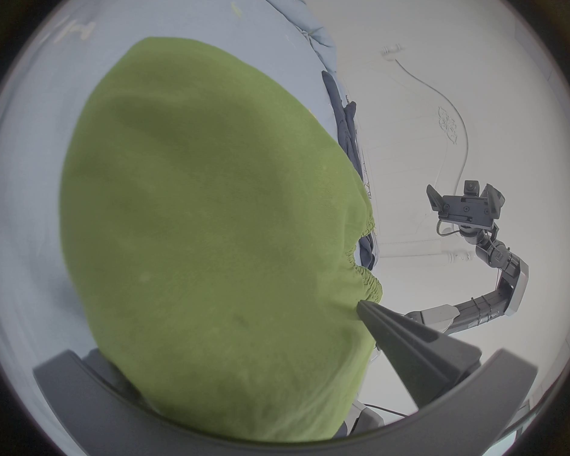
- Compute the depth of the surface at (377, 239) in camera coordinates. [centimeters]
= 77.8
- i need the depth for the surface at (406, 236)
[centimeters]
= 68.5
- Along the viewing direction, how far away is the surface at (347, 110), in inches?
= 22.0
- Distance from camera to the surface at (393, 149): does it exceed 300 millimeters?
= Yes.
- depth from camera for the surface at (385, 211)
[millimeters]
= 747
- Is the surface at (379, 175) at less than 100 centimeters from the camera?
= Yes.
